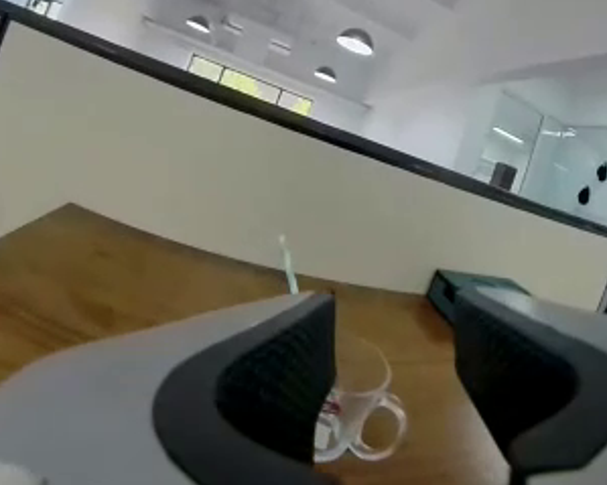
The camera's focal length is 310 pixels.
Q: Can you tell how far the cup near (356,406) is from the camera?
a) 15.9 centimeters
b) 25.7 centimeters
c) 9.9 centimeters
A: b) 25.7 centimeters
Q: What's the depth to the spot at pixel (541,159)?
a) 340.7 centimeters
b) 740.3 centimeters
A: a) 340.7 centimeters
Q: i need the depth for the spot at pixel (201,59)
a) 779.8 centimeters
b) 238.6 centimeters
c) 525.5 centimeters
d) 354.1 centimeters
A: c) 525.5 centimeters
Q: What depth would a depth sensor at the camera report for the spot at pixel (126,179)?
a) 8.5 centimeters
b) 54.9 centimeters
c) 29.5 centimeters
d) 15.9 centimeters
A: b) 54.9 centimeters
